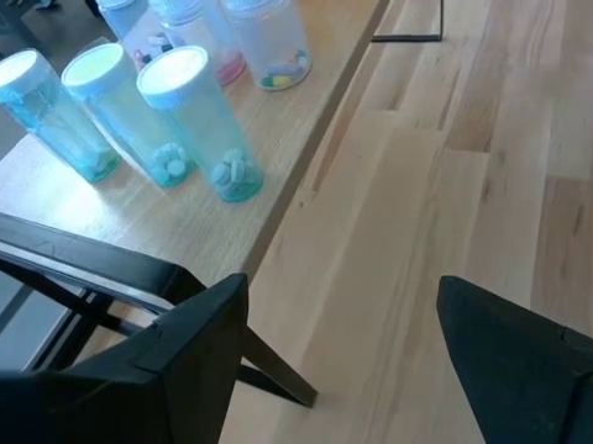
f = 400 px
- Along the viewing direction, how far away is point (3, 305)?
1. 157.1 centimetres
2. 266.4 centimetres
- 1. 157.1 centimetres
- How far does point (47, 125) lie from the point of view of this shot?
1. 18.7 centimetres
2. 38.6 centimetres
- 1. 18.7 centimetres
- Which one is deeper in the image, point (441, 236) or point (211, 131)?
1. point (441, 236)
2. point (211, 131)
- 1. point (441, 236)
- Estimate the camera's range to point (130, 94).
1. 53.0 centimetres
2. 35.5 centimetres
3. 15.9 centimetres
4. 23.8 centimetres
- 3. 15.9 centimetres
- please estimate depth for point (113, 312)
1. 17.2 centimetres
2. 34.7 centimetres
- 2. 34.7 centimetres
